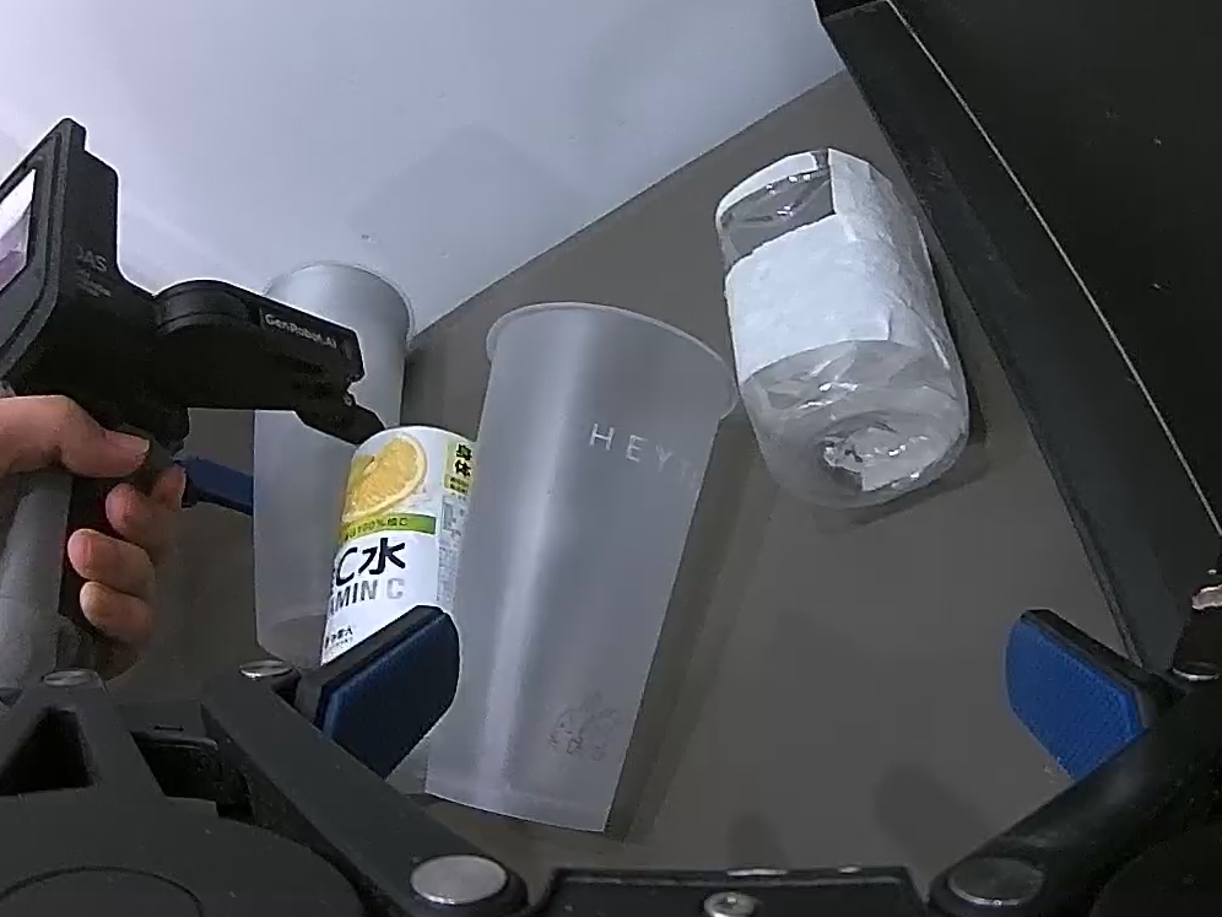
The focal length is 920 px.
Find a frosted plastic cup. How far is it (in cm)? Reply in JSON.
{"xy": [598, 425], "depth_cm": 25.7}
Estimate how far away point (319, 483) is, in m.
0.35
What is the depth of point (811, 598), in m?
0.25
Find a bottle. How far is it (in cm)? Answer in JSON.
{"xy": [850, 376], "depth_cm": 22.2}
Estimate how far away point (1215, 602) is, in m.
0.13
